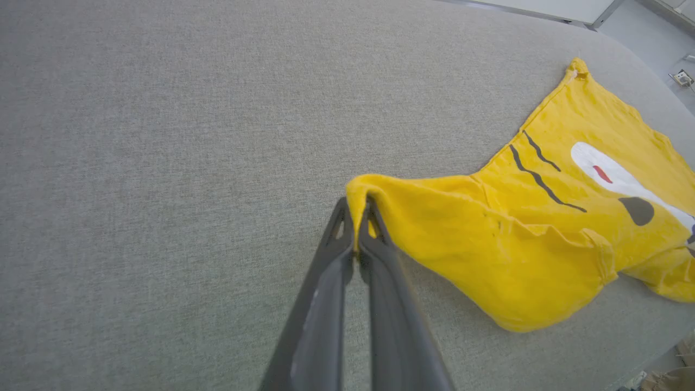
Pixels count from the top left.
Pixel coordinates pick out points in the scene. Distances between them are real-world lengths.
Euclidean the spot at pixel (489,229)–the spot at pixel (604,303)	0.18 m.
depth order the spot at pixel (202,95) vs the shirt at pixel (489,244) - farther	The spot at pixel (202,95).
lens-to-spot at pixel (604,303) distance	0.21 m.
